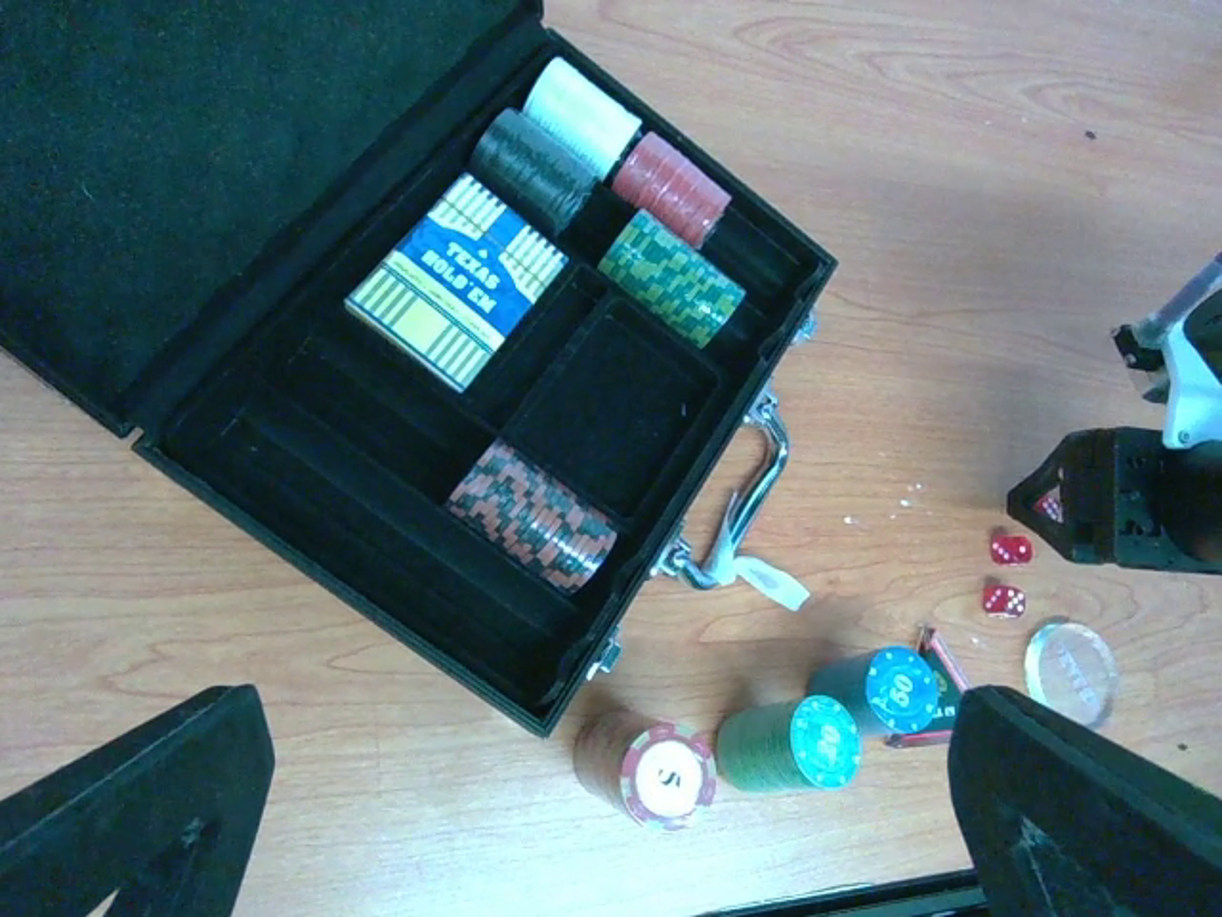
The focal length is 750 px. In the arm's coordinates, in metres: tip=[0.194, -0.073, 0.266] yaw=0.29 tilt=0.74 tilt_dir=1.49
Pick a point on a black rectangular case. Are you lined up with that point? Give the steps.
Black rectangular case: pixel (218, 163)
Spot straight below the gripper: (428, 674)
Gap right in the image ≈ -0.094 m
Gap up in the image ≈ 0.182 m
Image right, in the arm's axes = (cos(yaw), sin(yaw)) = (cos(0.29), sin(0.29)) = (0.958, 0.286)
Image up, in the arm's axes = (-sin(yaw), cos(yaw)) = (-0.286, 0.958)
Move = gap right * image right + gap up * image up = -0.094 * (0.958, 0.286) + 0.182 * (-0.286, 0.958) = (-0.142, 0.147) m
Goal = tip + move = (0.194, -0.073) + (-0.142, 0.147) = (0.052, 0.074) m
Length of the move = sqrt((-0.142)^2 + 0.147^2) = 0.204 m
Lined up (within 0.02 m)? 0.204 >= 0.02, so no
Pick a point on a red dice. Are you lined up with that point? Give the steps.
Red dice: pixel (1003, 600)
Spot straight below the gripper: (428, 674)
Gap right in the image ≈ 0.319 m
Gap up in the image ≈ 0.037 m
Image right, in the arm's axes = (cos(yaw), sin(yaw)) = (cos(0.29), sin(0.29)) = (0.958, 0.286)
Image up, in the arm's axes = (-sin(yaw), cos(yaw)) = (-0.286, 0.958)
Move = gap right * image right + gap up * image up = 0.319 * (0.958, 0.286) + 0.037 * (-0.286, 0.958) = (0.295, 0.127) m
Goal = tip + move = (0.194, -0.073) + (0.295, 0.127) = (0.489, 0.054) m
Length of the move = sqrt(0.295^2 + 0.127^2) = 0.321 m
Lined up (within 0.02 m)? 0.321 >= 0.02, so no
